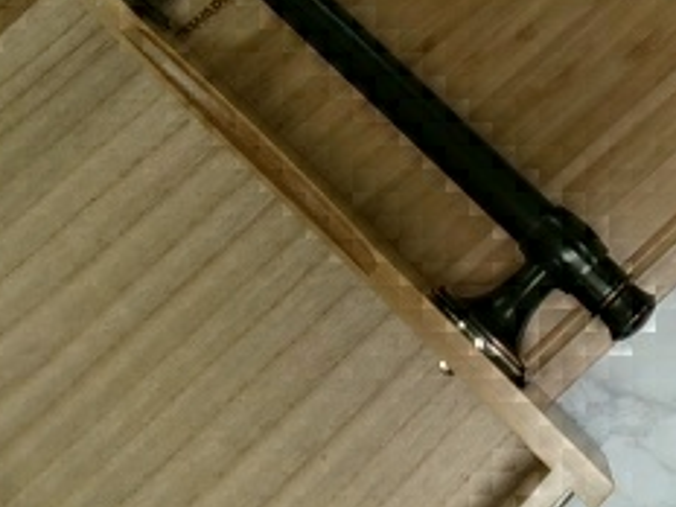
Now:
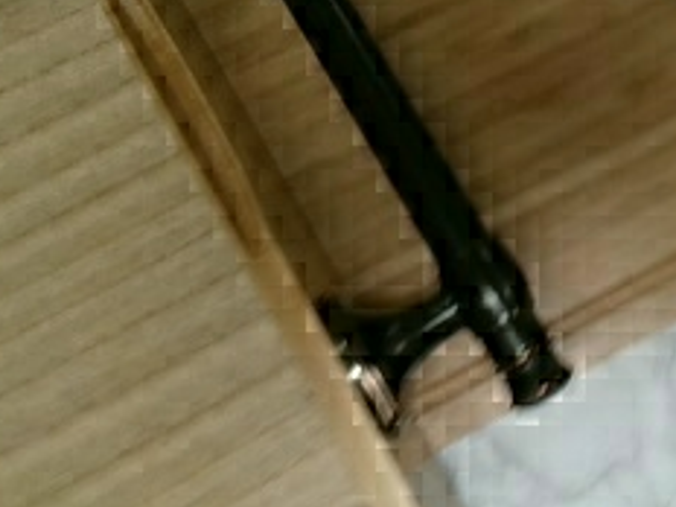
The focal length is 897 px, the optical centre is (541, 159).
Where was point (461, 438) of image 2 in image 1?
[572, 384]
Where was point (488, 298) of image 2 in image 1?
[567, 256]
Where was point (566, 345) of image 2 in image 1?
[642, 280]
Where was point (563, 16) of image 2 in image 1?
[558, 2]
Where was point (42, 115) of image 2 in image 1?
[136, 211]
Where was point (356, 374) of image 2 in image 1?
[480, 344]
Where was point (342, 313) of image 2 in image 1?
[452, 299]
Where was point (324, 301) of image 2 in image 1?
[436, 292]
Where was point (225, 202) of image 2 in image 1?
[332, 233]
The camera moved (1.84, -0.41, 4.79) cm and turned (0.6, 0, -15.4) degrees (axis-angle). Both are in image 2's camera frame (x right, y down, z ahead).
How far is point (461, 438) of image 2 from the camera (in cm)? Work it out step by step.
In image 1: (572, 384)
Lens distortion: small
Without the rotation = (572, 384) rotated by (-0.6, 0, 15.4) degrees = (510, 394)
Parallax in x = 510 - 461 = 49 px
Pixels from centre = 510 - 541 = -31 px
Depth = (focal length * move right - pixels from centre * move ahead) / parallax = (897 * 1.84 - (-31) * 4.79) / 49 = (1650.48 - (-148.49)) / 49 = 1798.97 / 49 = 36.7 cm
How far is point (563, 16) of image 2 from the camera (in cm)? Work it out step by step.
In image 1: (558, 2)
Lens distortion: small
Without the rotation = (558, 2) rotated by (-0.6, 0, 15.4) degrees = (598, 22)
Parallax in x = 598 - 563 = 35 px
Pixels from centre = 598 - 541 = 57 px
Depth = (focal length * move right - pixels from centre * move ahead) / parallax = (897 * 1.84 - 57 * 4.79) / 35 = (1650.48 - 273.03) / 35 = 1377.45 / 35 = 39.4 cm
